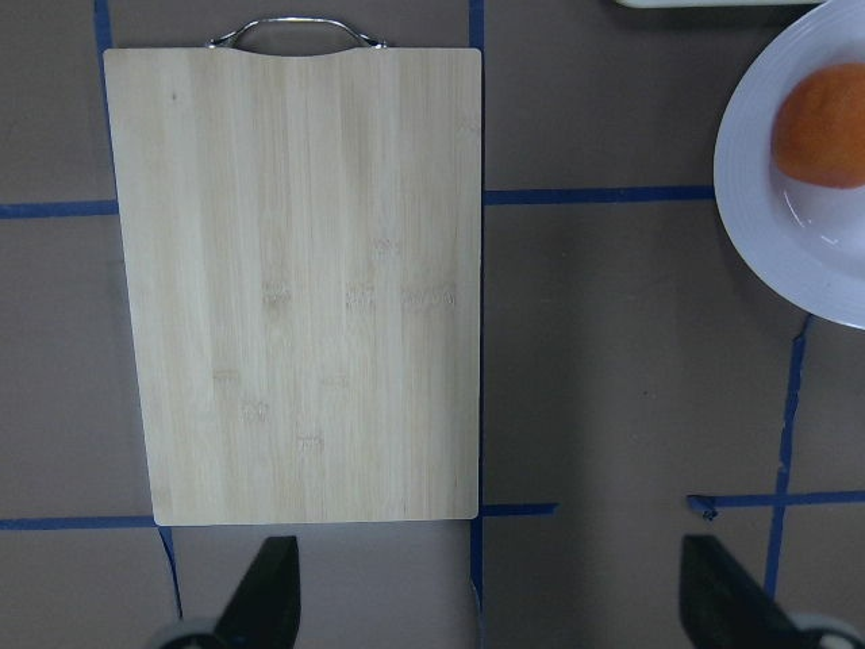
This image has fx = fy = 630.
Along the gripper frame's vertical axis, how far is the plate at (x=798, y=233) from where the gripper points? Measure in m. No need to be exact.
Go 0.09 m up.
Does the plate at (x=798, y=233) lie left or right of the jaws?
From what I can see, right.
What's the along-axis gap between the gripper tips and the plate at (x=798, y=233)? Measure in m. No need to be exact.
About 0.29 m.
